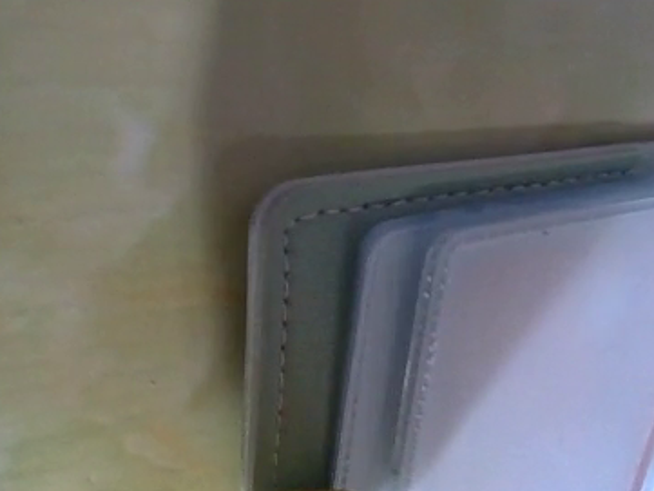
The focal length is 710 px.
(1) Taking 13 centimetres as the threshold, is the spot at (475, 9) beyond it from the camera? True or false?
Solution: False
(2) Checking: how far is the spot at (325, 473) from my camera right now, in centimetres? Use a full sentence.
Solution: Relative to the camera, the spot at (325, 473) sits at a depth of 9.5 centimetres.
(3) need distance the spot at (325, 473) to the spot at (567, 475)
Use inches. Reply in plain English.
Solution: Straight-line distance, the spot at (325, 473) to the spot at (567, 475): 1.8 inches.
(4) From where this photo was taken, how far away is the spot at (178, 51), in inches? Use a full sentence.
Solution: Looking through the camera, the spot at (178, 51) is about 2.6 inches away.
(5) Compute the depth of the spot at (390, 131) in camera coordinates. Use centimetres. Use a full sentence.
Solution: The distance from the camera to the spot at (390, 131) is 8.2 centimetres.
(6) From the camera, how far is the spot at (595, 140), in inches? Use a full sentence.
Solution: The spot at (595, 140) sits 3.9 inches from the camera.
